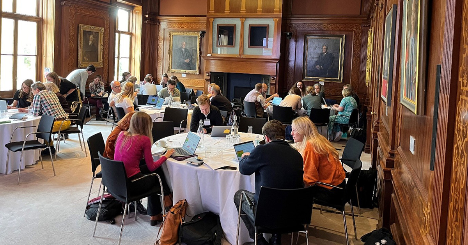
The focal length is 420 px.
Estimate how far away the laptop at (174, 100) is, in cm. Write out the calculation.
Edges: (163, 101), (180, 100)
True span ≈ 37.2 cm
Apparent span = √((180 - 163)² + (101 - 100)²) = 17 px
Depth = focal length × true span / apparent span = 420 × 37.2 / 17 = 919.1 cm
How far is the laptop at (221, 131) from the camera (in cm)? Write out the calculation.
Edges: (211, 131), (230, 131)
True span ≈ 24.2 cm
Apparent span = 230 - 211 = 19 px
Depth = focal length × true span / apparent span = 420 × 24.2 / 19 = 534.9 cm
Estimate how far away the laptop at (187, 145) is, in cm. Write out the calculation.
Edges: (196, 133), (173, 157)
True span ≈ 33.5 cm
Apparent span = √((196 - 173)² + (157 - 133)²) = 33 px
Depth = focal length × true span / apparent span = 420 × 33.5 / 33 = 426.4 cm
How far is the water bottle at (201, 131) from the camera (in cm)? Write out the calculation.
Edges: (201, 119), (199, 146)
True span ≈ 33.5 cm
Apparent span = √((201 - 199)² + (146 - 119)²) = 27 px
Depth = focal length × true span / apparent span = 420 × 33.5 / 27 = 521.1 cm
